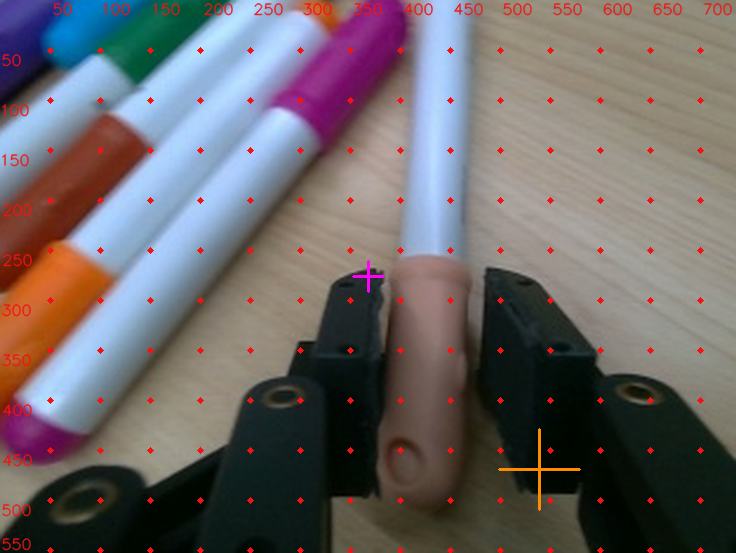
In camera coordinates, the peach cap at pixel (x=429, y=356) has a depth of 0.086 m.
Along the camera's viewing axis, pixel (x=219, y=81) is 0.130 m out.
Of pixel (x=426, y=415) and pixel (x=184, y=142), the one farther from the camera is pixel (x=184, y=142).
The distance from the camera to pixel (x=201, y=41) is 0.131 m.
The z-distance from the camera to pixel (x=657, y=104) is 0.133 m.
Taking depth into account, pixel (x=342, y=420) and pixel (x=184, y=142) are 0.081 m apart.
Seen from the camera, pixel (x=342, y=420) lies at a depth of 0.072 m.
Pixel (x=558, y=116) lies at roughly 0.134 m from the camera.
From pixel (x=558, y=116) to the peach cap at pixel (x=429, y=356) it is 0.084 m.
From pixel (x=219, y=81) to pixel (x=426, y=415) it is 0.098 m.
